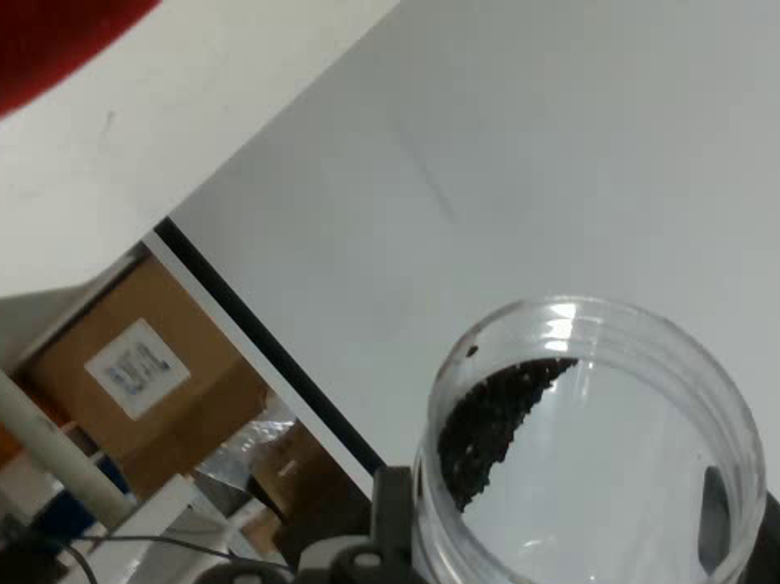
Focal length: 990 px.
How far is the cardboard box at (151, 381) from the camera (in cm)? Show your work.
True size ~ 23.6 cm
Edge pixels: (88, 313), (213, 448)
Size in pixels = sqrt((213 - 88)**2 + (448 - 313)**2) = 184 px
Depth = focal length * true size / size in pixels = 990 * 23.6 / 184 = 127.0 cm
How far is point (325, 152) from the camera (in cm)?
105.1
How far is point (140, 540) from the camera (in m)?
0.989
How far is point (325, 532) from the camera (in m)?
1.760
